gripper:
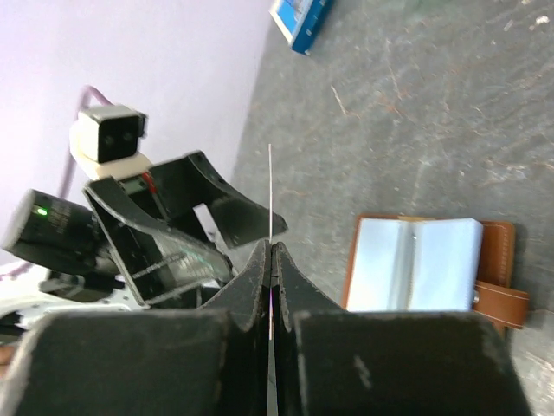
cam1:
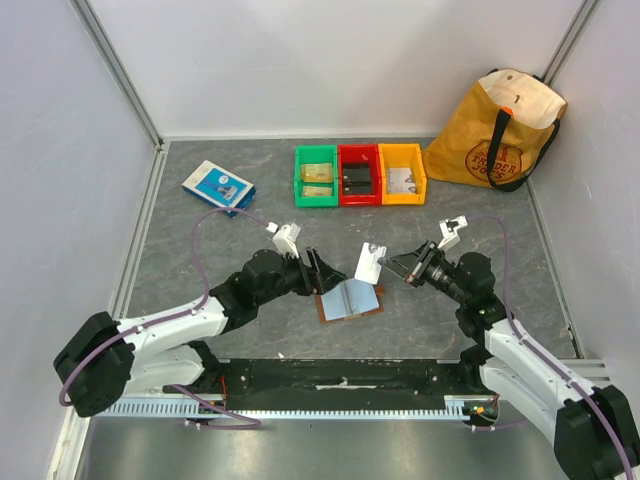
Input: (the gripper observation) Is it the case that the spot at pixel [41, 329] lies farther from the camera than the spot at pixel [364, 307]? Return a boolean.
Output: False
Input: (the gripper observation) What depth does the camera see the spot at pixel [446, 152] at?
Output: About 10.8 in
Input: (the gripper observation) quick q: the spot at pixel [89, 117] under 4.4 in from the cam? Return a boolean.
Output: False
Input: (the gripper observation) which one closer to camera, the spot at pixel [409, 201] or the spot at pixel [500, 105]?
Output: The spot at pixel [500, 105]
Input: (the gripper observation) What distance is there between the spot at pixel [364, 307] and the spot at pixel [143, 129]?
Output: About 10.3 in
